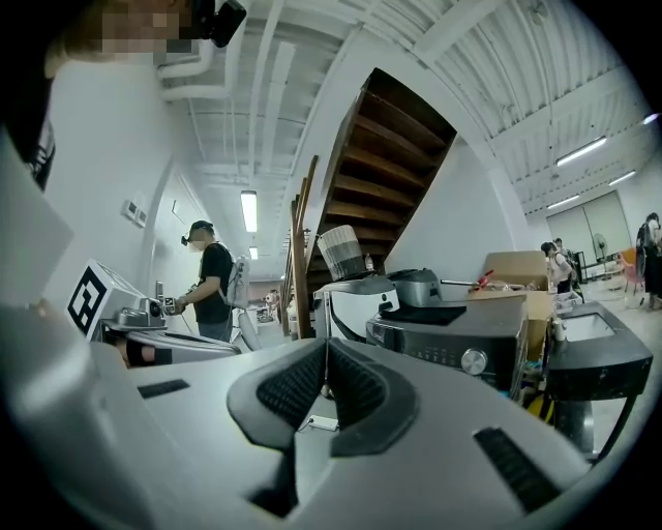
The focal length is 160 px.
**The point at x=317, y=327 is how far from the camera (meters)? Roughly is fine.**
1.37 m

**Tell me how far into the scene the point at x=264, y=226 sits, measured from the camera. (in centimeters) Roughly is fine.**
325 cm

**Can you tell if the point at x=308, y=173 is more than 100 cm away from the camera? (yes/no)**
yes

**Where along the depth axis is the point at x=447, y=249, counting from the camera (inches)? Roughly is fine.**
61 in

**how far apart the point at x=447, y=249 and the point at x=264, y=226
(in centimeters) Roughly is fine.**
336 cm

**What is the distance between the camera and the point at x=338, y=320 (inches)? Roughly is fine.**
43 in

